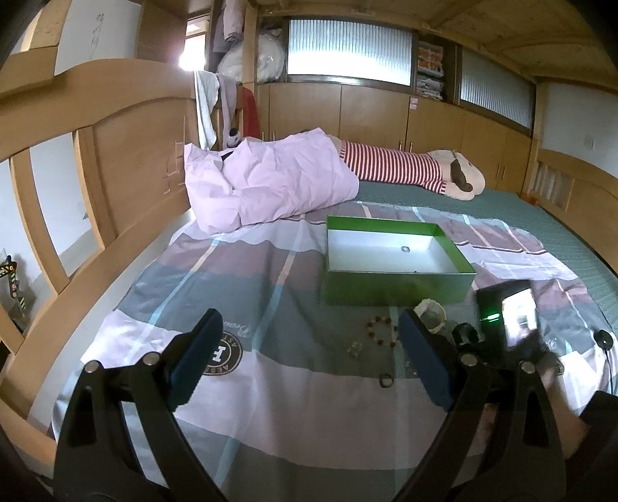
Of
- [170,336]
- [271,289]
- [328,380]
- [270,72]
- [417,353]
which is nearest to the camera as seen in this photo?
[417,353]

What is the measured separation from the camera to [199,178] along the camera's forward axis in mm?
564

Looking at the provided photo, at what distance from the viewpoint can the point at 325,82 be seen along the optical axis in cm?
105.8

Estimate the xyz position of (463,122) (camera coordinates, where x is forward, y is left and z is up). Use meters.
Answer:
(1.049, -0.918, 0.729)

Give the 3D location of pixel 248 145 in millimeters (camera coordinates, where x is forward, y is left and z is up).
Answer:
(639, 176, 292)

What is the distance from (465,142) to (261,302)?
4.747 ft

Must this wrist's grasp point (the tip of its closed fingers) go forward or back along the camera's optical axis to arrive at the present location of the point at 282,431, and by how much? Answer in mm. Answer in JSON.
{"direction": "forward", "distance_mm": 71}

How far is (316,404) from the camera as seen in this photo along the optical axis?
0.238 m

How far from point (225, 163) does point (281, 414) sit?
0.647m

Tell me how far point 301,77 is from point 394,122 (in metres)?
0.576

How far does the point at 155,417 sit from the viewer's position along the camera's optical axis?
0.043 metres

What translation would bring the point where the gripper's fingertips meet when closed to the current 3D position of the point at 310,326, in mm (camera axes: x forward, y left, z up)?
(215, -2, -89)

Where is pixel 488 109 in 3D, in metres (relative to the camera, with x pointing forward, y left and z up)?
(1.003, -1.155, 0.870)

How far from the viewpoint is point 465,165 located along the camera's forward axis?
94.9cm

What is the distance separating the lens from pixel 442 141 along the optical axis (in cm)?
113.0

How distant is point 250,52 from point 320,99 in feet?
1.523

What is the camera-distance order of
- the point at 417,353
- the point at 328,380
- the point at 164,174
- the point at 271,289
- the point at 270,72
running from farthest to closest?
the point at 270,72 → the point at 164,174 → the point at 271,289 → the point at 328,380 → the point at 417,353

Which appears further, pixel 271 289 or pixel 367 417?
pixel 271 289

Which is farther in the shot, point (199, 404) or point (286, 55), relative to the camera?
point (286, 55)

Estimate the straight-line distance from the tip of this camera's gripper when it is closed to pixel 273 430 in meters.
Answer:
0.188

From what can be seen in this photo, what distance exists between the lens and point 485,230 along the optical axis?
2.147ft

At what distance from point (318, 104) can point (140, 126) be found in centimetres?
96.8

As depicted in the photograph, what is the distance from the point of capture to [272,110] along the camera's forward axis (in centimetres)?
112.3

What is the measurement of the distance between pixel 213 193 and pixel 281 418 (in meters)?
0.518

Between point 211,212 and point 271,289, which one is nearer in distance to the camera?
point 271,289

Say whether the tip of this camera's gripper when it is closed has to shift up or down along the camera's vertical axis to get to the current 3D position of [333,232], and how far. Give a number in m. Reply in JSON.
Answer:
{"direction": "up", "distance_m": 0.063}

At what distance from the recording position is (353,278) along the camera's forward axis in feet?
1.164
